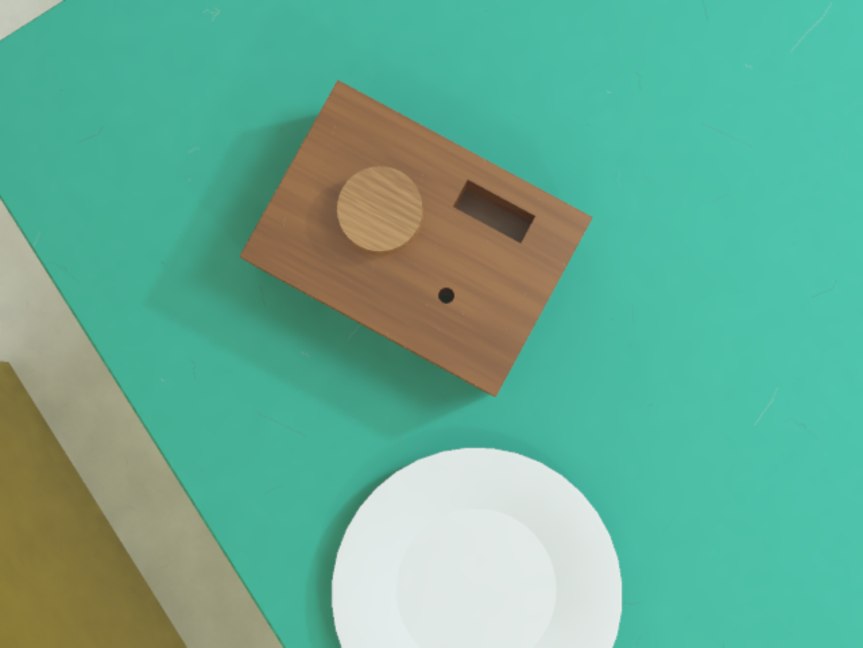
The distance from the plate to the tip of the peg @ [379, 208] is 0.6 inches.
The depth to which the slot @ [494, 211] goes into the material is 1.1 inches.
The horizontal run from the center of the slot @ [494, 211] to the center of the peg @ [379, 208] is 2.5 inches.
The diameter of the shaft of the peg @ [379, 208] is 1.8 inches.
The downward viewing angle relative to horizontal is 87°.
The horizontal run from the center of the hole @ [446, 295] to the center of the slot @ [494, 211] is 2.1 inches.
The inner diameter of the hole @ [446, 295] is 0.4 inches.
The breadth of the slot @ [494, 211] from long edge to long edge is 0.7 inches.
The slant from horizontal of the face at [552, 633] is 24°.
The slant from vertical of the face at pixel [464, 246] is 90°.
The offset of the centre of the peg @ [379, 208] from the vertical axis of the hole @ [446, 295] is 2.3 inches.
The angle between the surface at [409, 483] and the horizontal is 15°.
